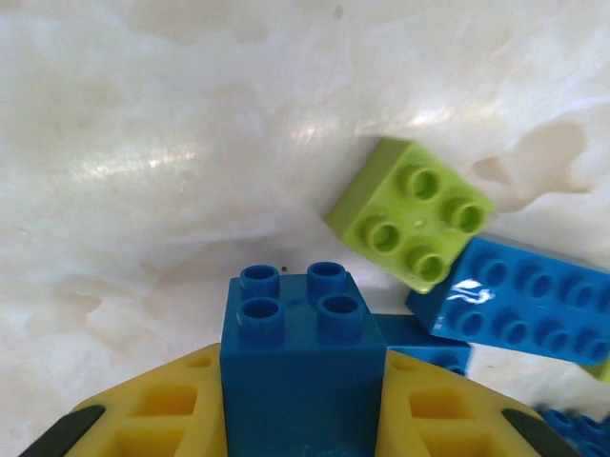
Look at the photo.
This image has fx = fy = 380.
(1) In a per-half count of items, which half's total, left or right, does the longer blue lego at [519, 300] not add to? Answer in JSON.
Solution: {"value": "left"}
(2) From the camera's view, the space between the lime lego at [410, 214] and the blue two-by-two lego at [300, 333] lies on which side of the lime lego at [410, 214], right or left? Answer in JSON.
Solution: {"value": "left"}
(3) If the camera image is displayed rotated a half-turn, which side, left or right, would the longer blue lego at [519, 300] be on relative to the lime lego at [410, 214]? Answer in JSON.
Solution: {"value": "left"}
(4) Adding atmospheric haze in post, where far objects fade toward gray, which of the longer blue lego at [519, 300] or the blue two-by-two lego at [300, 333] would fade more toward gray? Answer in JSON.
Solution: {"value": "the longer blue lego"}
